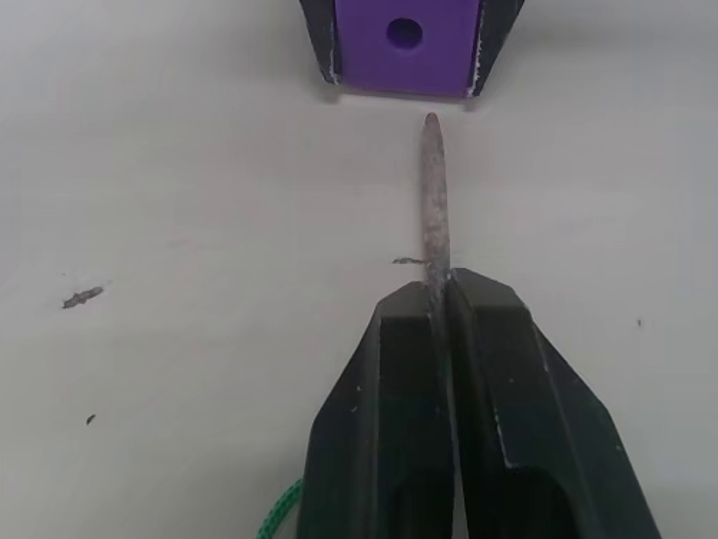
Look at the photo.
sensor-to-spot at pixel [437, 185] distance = 117 millimeters
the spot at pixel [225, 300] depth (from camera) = 109 millimeters
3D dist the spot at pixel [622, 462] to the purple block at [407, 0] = 94 millimeters
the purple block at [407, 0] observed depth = 112 millimeters
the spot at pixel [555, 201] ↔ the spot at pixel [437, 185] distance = 25 millimeters
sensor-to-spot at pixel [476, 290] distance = 86 millimeters
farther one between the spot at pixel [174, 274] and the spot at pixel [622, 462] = the spot at pixel [174, 274]
